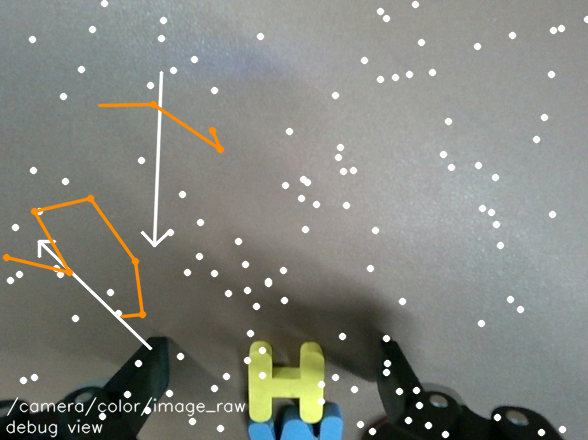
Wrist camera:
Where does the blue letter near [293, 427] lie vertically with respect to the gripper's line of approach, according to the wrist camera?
down 1.7 centimeters
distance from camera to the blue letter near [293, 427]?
14.1 centimeters
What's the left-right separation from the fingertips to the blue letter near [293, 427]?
right 0.9 centimeters
